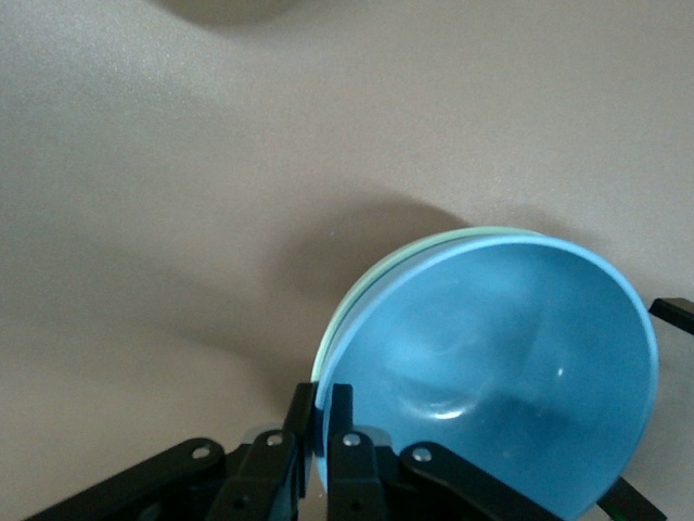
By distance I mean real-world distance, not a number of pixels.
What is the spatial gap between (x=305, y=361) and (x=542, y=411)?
11.5 cm

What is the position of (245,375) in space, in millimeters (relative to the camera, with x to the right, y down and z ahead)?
(-54, 56, 216)

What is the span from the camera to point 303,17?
183 millimetres

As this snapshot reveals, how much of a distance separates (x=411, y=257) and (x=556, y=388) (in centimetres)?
9.9

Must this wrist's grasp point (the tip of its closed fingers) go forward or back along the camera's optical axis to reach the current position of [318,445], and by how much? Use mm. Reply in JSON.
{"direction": "back", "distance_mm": 20}

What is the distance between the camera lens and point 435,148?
0.656 ft

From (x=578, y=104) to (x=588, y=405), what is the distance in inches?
5.48

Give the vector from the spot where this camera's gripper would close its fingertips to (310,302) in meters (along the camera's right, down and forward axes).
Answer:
(-0.010, -0.044, 0.047)

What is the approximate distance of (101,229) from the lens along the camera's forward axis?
0.638ft

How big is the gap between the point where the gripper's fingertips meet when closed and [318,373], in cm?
2.0

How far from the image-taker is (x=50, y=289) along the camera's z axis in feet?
0.651

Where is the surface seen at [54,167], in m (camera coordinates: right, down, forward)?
(-0.133, -0.044, 0.187)

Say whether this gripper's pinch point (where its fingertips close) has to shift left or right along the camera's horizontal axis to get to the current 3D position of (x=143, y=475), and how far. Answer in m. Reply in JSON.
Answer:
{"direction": "left", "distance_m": 0.040}

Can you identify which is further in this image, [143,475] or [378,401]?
[378,401]

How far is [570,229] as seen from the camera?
0.705 ft

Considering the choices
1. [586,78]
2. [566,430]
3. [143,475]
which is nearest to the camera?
[143,475]

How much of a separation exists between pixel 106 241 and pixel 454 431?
0.188 meters

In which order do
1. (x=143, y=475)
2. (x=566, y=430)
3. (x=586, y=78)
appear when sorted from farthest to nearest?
(x=586, y=78), (x=566, y=430), (x=143, y=475)

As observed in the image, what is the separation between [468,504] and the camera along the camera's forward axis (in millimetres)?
92

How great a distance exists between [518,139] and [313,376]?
147 mm

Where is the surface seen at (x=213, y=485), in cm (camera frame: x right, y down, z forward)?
(-3.5, 5.7, 10.7)

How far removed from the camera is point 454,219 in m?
0.208

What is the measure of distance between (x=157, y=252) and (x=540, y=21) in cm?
20.8

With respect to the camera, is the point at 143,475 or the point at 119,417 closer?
the point at 143,475

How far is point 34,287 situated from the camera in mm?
197

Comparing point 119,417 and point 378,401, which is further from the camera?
point 119,417

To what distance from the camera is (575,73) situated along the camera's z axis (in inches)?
7.81
